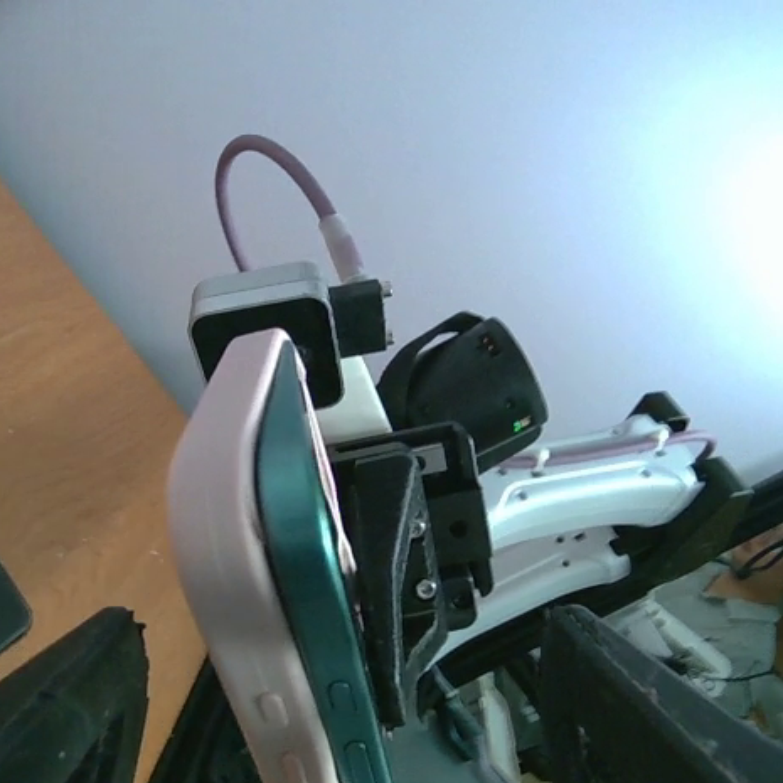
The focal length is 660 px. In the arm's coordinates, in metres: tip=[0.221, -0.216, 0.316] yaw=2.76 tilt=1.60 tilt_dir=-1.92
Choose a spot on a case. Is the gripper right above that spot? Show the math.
Case: at (224, 558)
Spot straight below the gripper: (326, 656)
Error right in the picture ≈ -0.022 m
Error up in the picture ≈ -0.001 m
Picture right, in the arm's axes = (cos(yaw), sin(yaw)) = (cos(2.76), sin(2.76)) = (-0.928, 0.372)
Picture up, in the arm's axes = (-sin(yaw), cos(yaw)) = (-0.372, -0.928)
Move = error right × picture right + error up × picture up = -0.022 × (-0.928, 0.372) + (-0.001) × (-0.372, -0.928) = (0.021, -0.007) m
Target = tip + move = (0.221, -0.216) + (0.021, -0.007) = (0.242, -0.223) m
Length of the move = √(0.021² + (-0.007)²) = 0.022 m
Lined up (within 0.02 m)? 0.022 ≥ 0.02, so no
